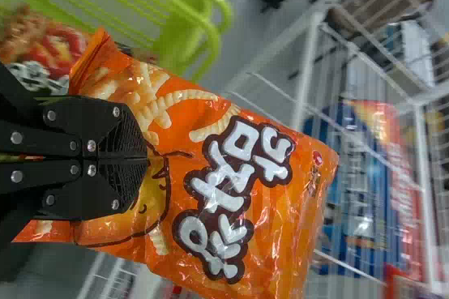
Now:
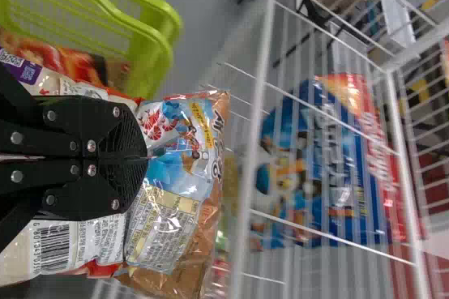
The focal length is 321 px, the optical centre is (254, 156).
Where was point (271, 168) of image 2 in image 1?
hidden
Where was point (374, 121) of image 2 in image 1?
[401, 153]
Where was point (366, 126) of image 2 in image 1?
[394, 158]
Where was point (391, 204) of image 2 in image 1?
[411, 241]
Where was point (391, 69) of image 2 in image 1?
[420, 102]
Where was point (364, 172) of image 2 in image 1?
[387, 204]
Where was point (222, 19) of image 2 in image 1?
[244, 25]
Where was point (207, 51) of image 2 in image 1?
[225, 55]
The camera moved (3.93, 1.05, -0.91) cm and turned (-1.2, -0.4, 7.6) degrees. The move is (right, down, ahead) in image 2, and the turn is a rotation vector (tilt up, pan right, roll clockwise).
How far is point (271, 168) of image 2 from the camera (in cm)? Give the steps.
Match in image 1: hidden, so can't triangulate
Depth by eye: about 52.2 cm
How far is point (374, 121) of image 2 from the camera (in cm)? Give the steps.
Match in image 1: (401, 153)
Lens distortion: small
Without the rotation = (401, 153) rotated by (1.2, 0.4, -7.6) degrees = (402, 127)
Shift in x = 402 - 374 = 28 px
Pixels from centre = 402 - 254 = 148 px
Depth = (focal length * move right - pixels from centre * move ahead) / shift = (321 * 3.93 - 148 * (-0.91)) / 28 = (1261.53 - (-134.68)) / 28 = 1396.21 / 28 = 49.9 cm
